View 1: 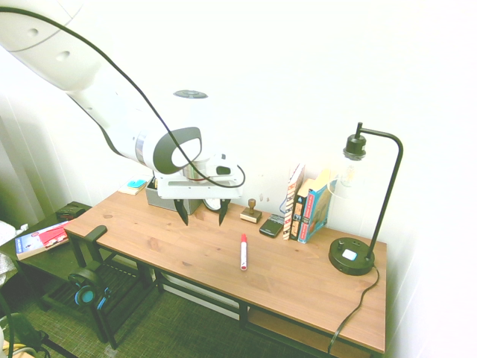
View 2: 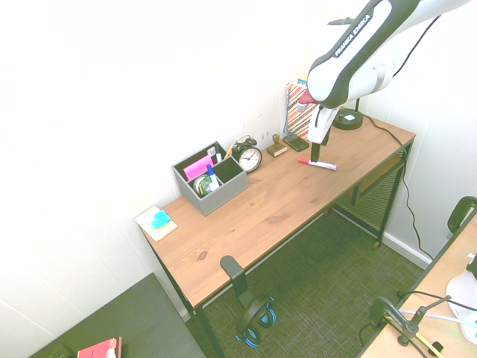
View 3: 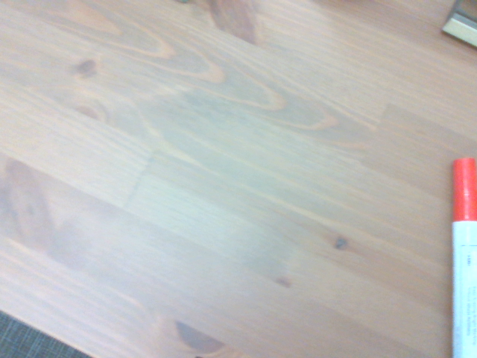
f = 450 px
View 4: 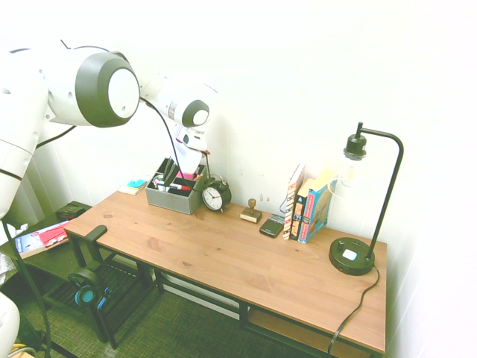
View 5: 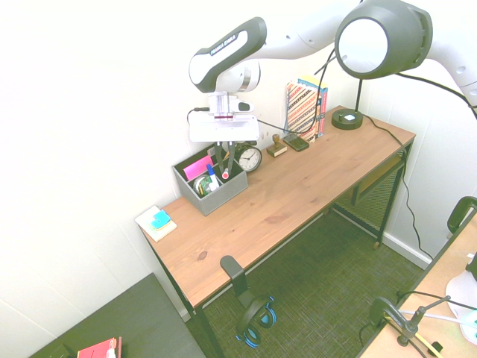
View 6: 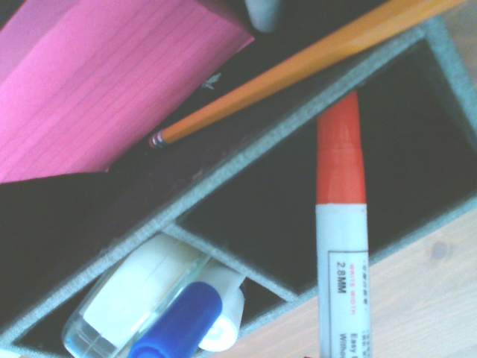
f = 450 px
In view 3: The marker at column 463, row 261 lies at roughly 10.5 inches from the camera.
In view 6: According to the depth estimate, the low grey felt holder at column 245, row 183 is 7.7 inches from the camera.
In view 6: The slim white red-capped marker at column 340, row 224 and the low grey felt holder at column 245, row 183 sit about 2.6 inches from each other.
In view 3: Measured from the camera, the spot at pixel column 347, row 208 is 11.3 inches away.
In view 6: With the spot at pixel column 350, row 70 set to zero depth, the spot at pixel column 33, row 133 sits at 1.6 inches.
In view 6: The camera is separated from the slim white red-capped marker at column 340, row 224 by 5.4 inches.
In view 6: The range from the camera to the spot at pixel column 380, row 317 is 10.6 inches.
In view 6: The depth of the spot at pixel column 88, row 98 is 6.0 inches.
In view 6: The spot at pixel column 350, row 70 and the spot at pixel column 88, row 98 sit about 3.5 inches from each other.
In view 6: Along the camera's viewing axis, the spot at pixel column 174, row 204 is 5.1 inches out.
